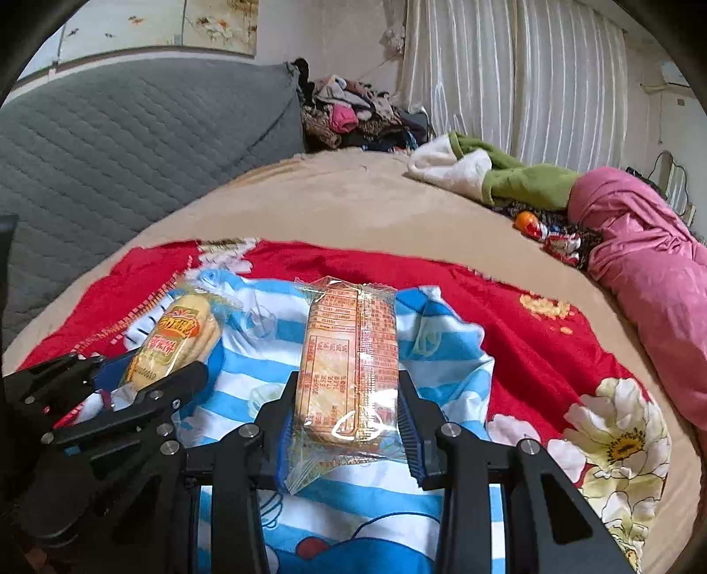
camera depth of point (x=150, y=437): 6.6 cm
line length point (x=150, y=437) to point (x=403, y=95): 251.7 cm
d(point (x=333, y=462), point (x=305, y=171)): 95.9 cm
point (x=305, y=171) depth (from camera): 86.8 cm
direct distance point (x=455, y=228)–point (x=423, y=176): 37.2 cm
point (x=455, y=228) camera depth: 50.1 cm
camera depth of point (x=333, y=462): 9.8 cm
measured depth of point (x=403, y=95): 172.3 cm
